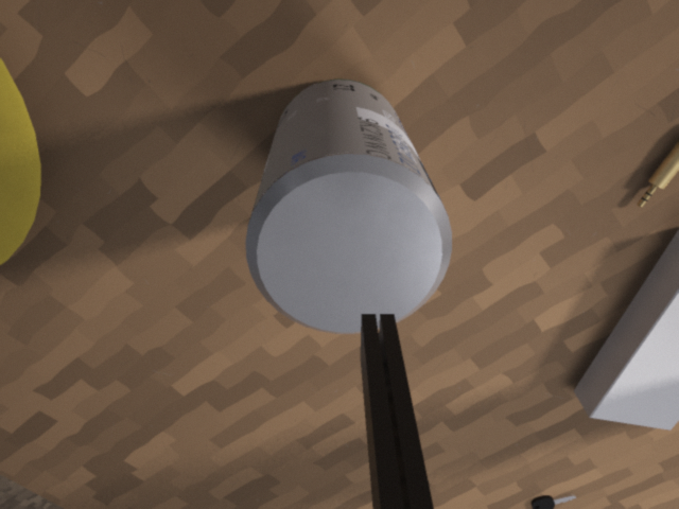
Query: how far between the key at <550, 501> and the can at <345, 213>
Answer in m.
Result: 0.393 metres
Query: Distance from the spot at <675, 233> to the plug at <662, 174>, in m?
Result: 0.049 metres
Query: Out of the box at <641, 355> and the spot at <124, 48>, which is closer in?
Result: the spot at <124, 48>
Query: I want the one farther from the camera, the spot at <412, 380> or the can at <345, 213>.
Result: the spot at <412, 380>
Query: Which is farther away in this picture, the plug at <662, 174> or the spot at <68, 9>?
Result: the plug at <662, 174>
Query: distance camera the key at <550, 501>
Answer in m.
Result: 0.417 metres
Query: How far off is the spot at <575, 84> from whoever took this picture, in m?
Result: 0.248 metres
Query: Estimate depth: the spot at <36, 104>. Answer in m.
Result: 0.245 metres
